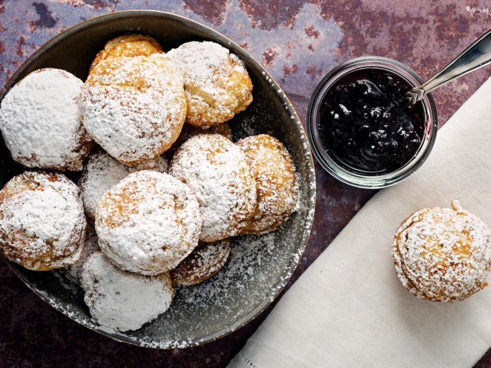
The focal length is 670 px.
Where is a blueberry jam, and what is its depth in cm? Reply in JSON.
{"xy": [370, 122], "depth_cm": 35.0}
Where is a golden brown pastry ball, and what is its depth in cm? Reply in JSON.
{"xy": [133, 107], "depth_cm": 31.3}
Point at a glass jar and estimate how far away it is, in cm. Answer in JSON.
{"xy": [366, 176], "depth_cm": 36.9}
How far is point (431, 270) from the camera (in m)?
0.35
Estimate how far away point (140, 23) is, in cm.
34.4
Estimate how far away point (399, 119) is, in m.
0.35
